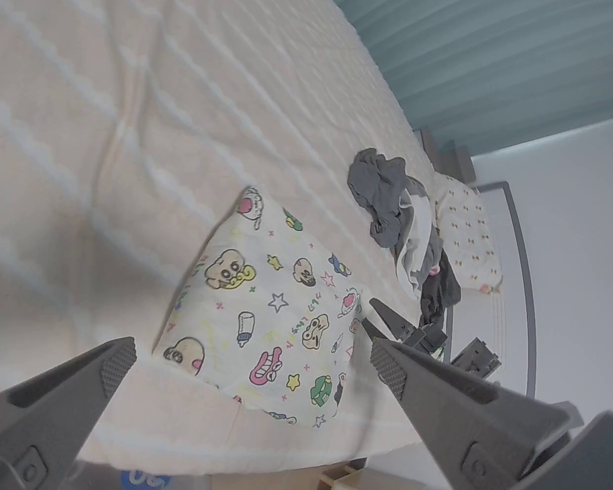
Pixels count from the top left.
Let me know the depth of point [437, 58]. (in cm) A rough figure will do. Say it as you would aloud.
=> one hundred sixteen centimetres
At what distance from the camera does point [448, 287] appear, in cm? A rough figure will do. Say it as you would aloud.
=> eighty-seven centimetres
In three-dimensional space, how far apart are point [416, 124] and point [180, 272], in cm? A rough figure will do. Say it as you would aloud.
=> one hundred ninety-one centimetres
